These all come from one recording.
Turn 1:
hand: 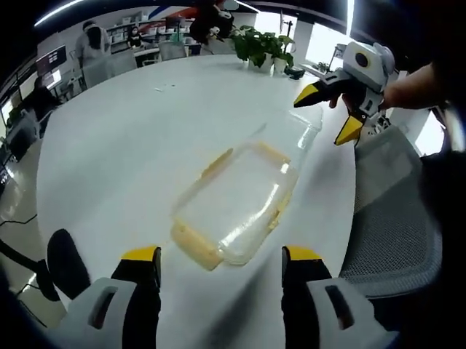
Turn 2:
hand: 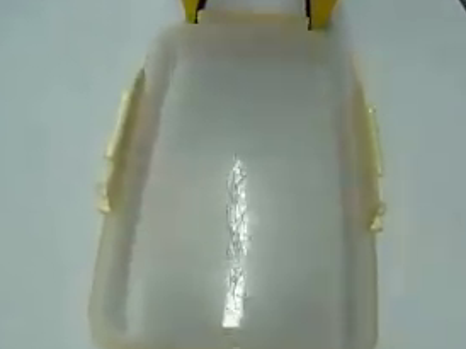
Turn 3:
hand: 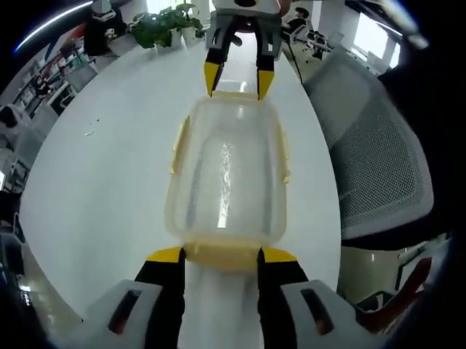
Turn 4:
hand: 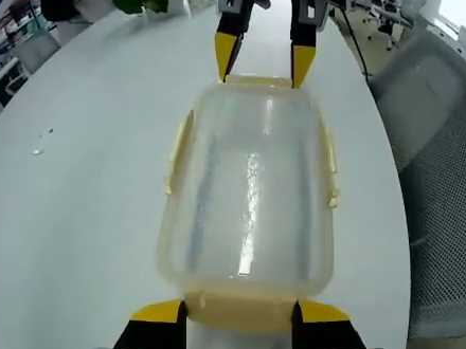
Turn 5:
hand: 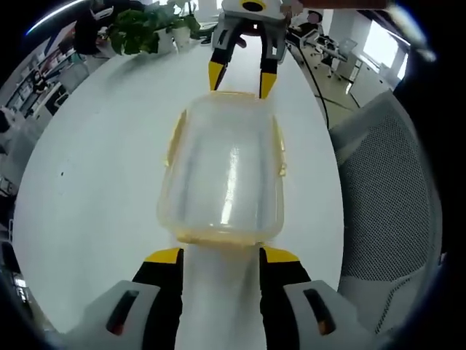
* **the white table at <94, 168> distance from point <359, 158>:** 51.2cm
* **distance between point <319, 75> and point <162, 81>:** 285.2cm
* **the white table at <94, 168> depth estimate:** 22.0cm
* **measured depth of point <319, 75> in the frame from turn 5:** 192.7cm
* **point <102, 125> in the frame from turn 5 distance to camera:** 27.2cm
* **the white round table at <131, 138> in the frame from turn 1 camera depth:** 25.3cm
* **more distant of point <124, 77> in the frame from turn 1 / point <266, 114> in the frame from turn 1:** Point <124, 77> in the frame from turn 1
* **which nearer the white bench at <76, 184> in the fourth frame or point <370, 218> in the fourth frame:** Point <370, 218> in the fourth frame
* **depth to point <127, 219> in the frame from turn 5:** 18.2cm
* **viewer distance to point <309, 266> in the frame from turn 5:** 15.7cm
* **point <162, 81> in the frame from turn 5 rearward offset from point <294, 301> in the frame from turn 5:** 29.6cm
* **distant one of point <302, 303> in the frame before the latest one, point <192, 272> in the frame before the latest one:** Point <192, 272> in the frame before the latest one
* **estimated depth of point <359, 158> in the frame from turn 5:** 21.1cm
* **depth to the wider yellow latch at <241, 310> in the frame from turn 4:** 10.3cm
